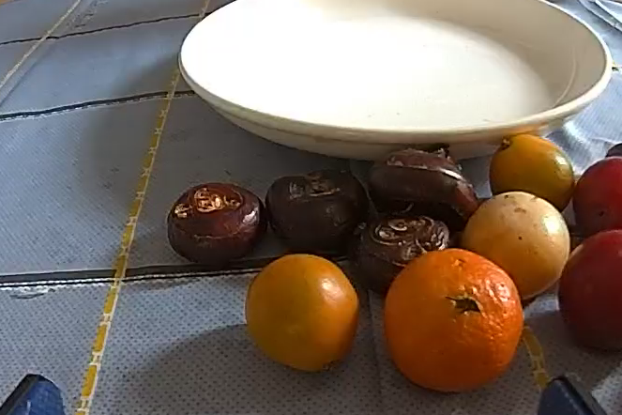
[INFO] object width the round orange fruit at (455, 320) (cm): 4.2
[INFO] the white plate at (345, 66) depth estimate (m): 0.357
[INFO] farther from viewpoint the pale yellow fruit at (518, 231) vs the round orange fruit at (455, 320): pale yellow fruit
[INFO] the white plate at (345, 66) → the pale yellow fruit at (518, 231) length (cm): 19.9
